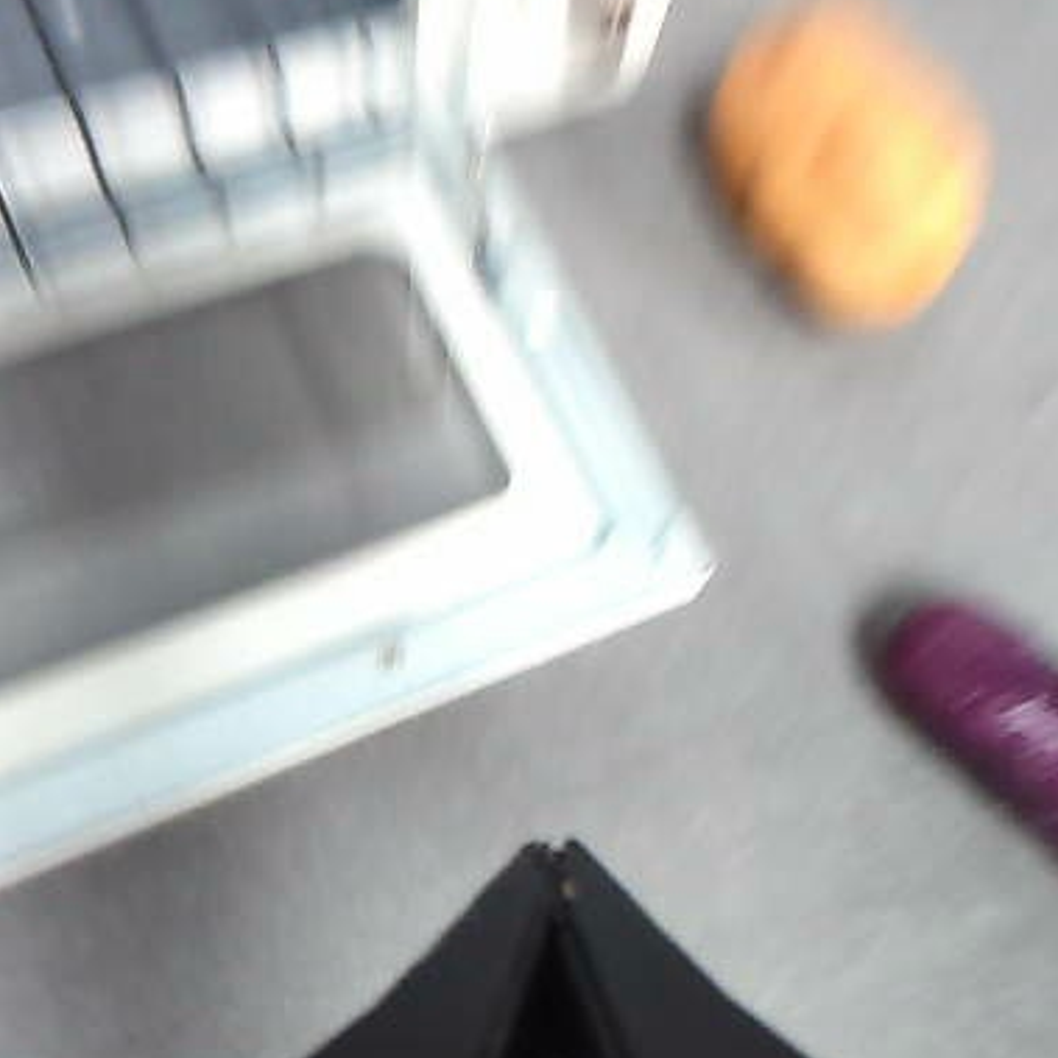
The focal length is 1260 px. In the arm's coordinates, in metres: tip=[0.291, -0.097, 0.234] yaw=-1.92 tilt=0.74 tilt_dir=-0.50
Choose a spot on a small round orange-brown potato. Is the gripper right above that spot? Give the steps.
Small round orange-brown potato: at (850, 149)
Where the gripper would land: (444, 1051)
Gap right in the image ≈ 0.105 m
Gap up in the image ≈ 0.243 m
Image right, in the arm's axes = (cos(yaw), sin(yaw)) = (cos(-1.92), sin(-1.92)) = (-0.342, -0.940)
Image up, in the arm's axes = (-sin(yaw), cos(yaw)) = (0.940, -0.342)
Move = gap right · image right + gap up · image up = 0.105 · (-0.342, -0.940) + 0.243 · (0.940, -0.342) = (0.193, -0.182) m
New position = tip + move = (0.291, -0.097) + (0.193, -0.182) = (0.484, -0.279) m
Distance to move = √(0.193² + (-0.182)²) = 0.265 m
Lined up (within 0.02 m)? 0.265 ≥ 0.02, so no
